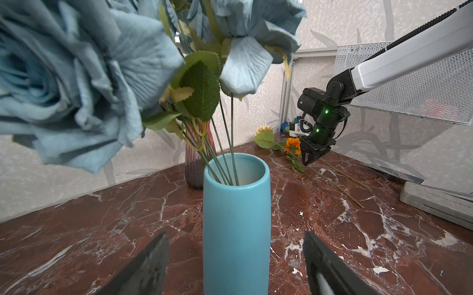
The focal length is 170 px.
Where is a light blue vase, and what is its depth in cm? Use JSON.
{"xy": [237, 207], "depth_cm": 15.1}
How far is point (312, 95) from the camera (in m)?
0.487
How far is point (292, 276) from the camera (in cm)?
28.8
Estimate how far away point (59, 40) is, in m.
0.060
